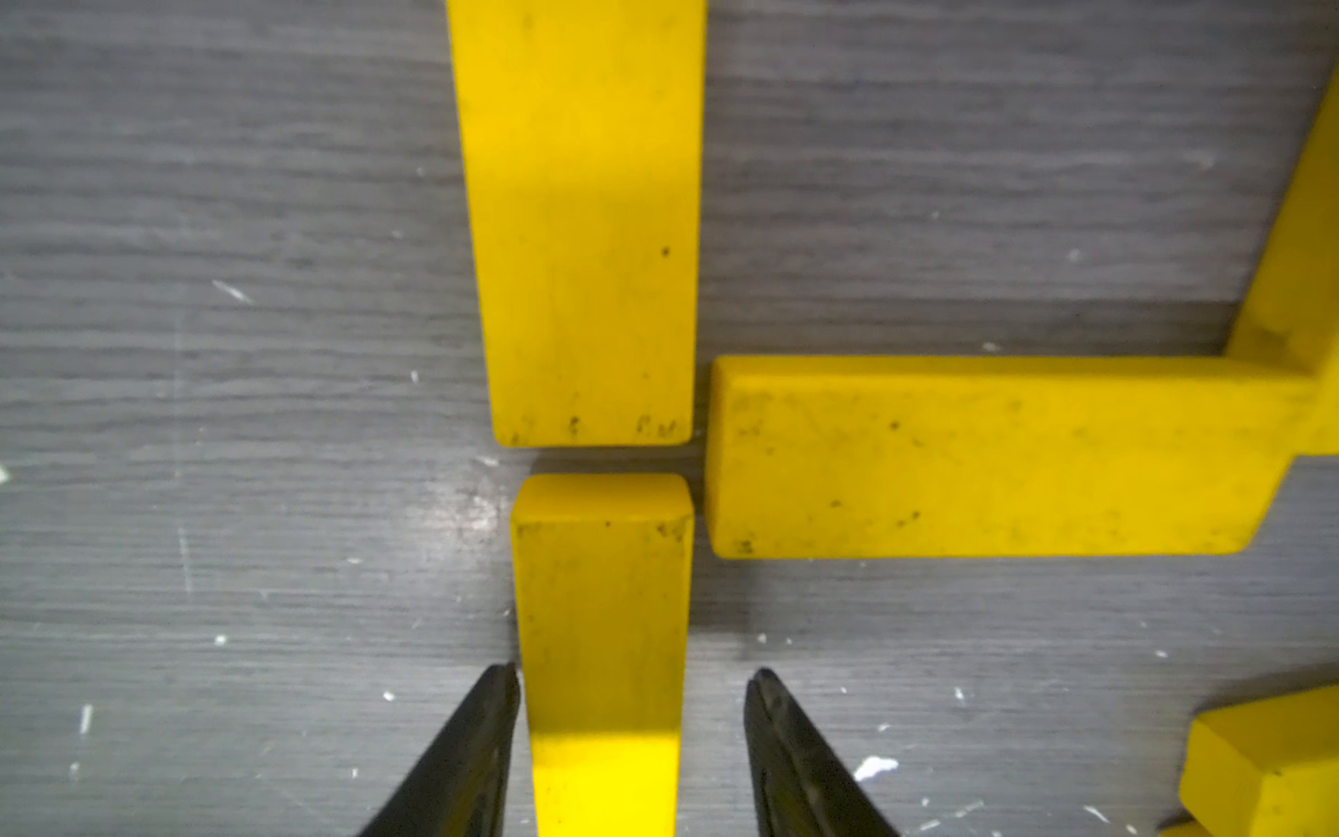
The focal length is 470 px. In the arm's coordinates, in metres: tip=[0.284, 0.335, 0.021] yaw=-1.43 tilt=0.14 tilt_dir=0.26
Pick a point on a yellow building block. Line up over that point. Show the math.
Yellow building block: pixel (602, 533)
Going straight down, the gripper lands at: (655, 688)
Gap right in the image ~ -0.008 m
Gap up in the image ~ 0.042 m
Image right, in the arm's axes = (cos(yaw), sin(yaw)) = (cos(-1.43), sin(-1.43)) = (0.140, -0.990)
Image up, in the arm's axes = (-sin(yaw), cos(yaw)) = (0.990, 0.140)
Move = gap right * image right + gap up * image up = -0.008 * (0.140, -0.990) + 0.042 * (0.990, 0.140) = (0.040, 0.014) m
Goal = tip + move = (0.284, 0.335) + (0.040, 0.014) = (0.324, 0.349) m
Distance to move = sqrt(0.040**2 + 0.014**2) = 0.042 m
Lined up already (within 0.02 m)? 0.042 >= 0.02, so no
